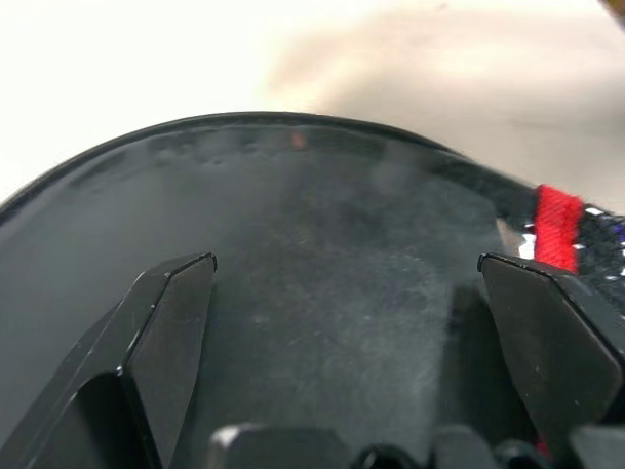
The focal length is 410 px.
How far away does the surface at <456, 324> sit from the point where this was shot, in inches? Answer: 4.0 inches.
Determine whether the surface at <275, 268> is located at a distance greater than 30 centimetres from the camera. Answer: Nope.
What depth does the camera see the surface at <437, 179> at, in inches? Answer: 5.3 inches.
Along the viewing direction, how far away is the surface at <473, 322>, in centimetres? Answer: 10.2 centimetres.
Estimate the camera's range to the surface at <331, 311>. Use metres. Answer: 0.104 metres.
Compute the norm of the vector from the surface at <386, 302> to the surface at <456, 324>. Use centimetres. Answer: 1.8 centimetres.
